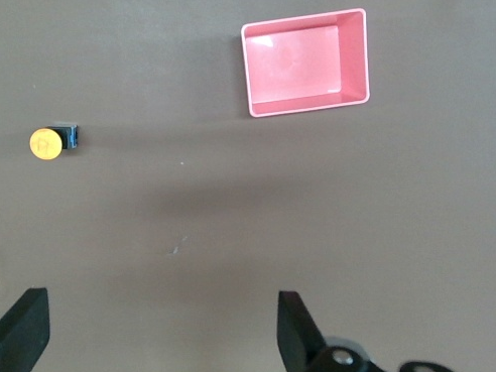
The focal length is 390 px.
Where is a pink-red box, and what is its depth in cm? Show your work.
Pixel: (307, 106)
Edges: (245, 71), (367, 56)
Apparent size = √((367 − 245)² + (71 − 56)²) = 123 px
Actual size ≈ 15.0 cm
Depth = focal length × actual size / apparent size = 390 × 15.0 / 123 = 47.6 cm
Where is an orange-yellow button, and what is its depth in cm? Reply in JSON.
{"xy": [46, 142], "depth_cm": 47.3}
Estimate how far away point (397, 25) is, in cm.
51.2
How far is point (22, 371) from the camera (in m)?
0.127
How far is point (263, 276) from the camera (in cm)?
59.5
